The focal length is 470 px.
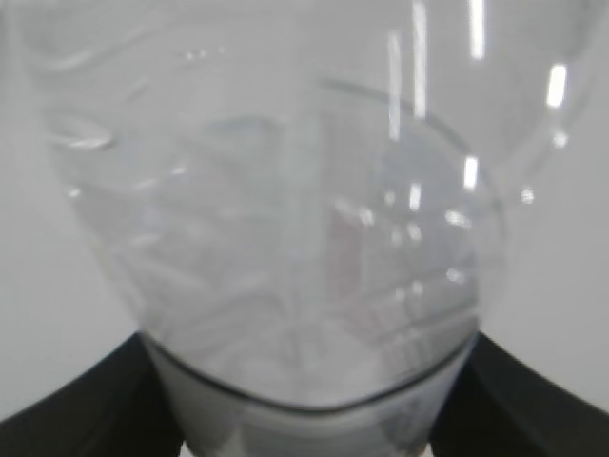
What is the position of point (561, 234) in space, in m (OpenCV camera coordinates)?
(0.145, 0.013, 0.268)

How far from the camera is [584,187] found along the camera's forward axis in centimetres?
27.1

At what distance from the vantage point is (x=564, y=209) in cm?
27.0

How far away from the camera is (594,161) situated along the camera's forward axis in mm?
273

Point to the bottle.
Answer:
(286, 219)

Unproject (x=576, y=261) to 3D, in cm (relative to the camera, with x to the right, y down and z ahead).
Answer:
(15.1, 2.8, 26.3)

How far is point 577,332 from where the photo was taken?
0.253m

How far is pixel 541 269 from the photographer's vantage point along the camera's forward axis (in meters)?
0.267

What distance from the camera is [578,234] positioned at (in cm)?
26.6

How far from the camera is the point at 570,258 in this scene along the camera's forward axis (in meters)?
0.264

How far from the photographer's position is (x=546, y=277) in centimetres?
26.6
